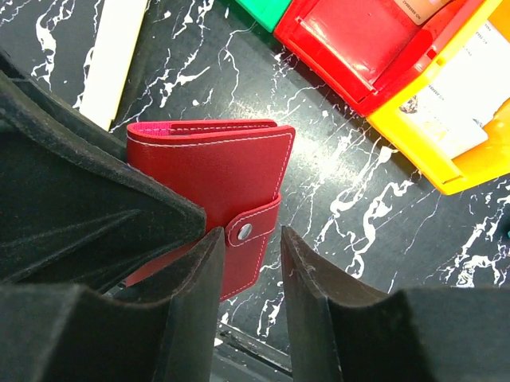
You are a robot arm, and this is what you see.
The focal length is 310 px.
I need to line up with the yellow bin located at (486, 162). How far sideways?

Right by 219 millimetres

